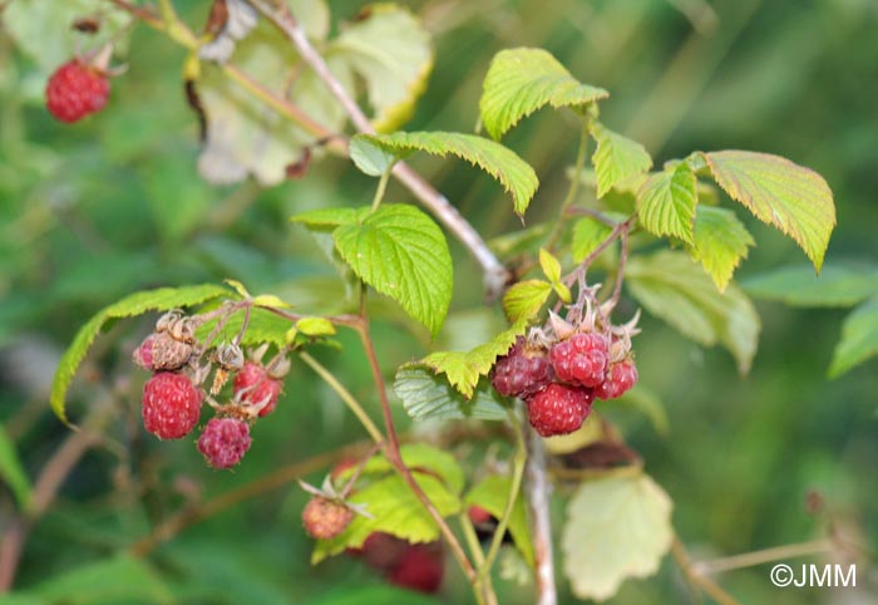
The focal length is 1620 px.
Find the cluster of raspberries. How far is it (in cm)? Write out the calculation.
Pixel: (190, 396)
Edge pixels: (141, 343), (250, 424)
Span in the image = sqrt((250 - 141)^2 + (424 - 343)^2) = 136 px
True span ≈ 3.3 cm
Depth = focal length * true span / span in the image = 1620 * 3.3 / 136 = 39.3 cm
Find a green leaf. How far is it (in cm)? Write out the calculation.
Pixel: (468, 152)
Edge pixels: (355, 136), (538, 181)
Span in the image = sqrt((538 - 355)^2 + (181 - 136)^2) = 188 px
True span ≈ 4.4 cm
Depth = focal length * true span / span in the image = 1620 * 4.4 / 188 = 37.9 cm
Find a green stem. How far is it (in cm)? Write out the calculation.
Pixel: (571, 187)
Edge pixels: (551, 250), (587, 118)
Span in the image = sqrt((587 - 551)^2 + (250 - 118)^2) = 137 px
True span ≈ 3.6 cm
Depth = focal length * true span / span in the image = 1620 * 3.6 / 137 = 42.6 cm
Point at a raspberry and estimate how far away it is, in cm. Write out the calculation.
Pixel: (560, 409)
Edge pixels: (528, 419), (593, 397)
Span in the image = sqrt((593 - 528)^2 + (419 - 397)^2) = 69 px
True span ≈ 1.6 cm
Depth = focal length * true span / span in the image = 1620 * 1.6 / 69 = 37.6 cm
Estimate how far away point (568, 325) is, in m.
0.383
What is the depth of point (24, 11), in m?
0.538
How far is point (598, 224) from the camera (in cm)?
42.7
